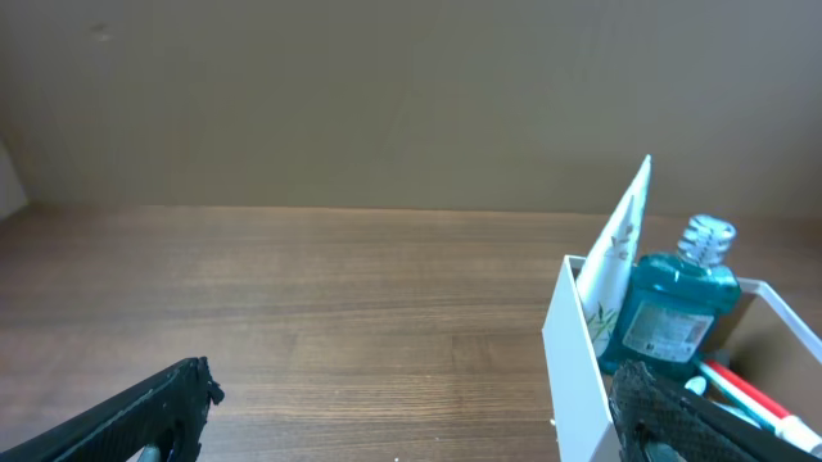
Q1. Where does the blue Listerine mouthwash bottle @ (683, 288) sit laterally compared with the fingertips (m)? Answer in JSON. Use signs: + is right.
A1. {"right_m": 0.223}

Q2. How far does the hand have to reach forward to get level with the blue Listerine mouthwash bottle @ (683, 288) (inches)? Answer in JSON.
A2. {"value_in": 8.4}

